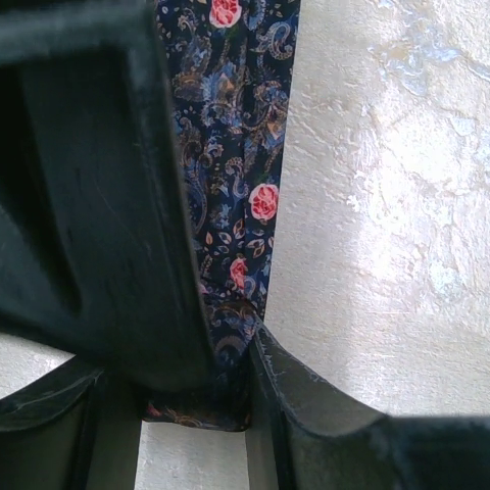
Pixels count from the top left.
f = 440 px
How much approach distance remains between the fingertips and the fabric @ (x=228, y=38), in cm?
Around 6.7 centimeters.
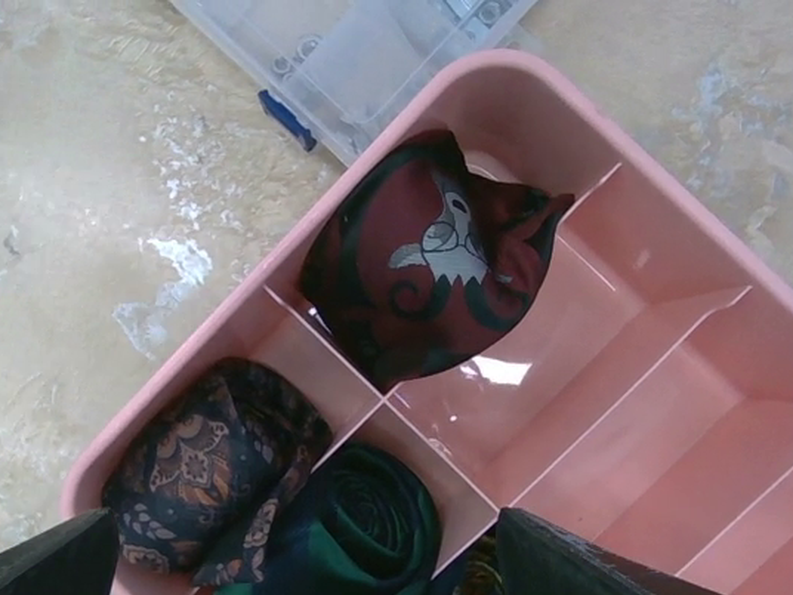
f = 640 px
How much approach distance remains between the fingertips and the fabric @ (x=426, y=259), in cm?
Around 9.8 centimeters.
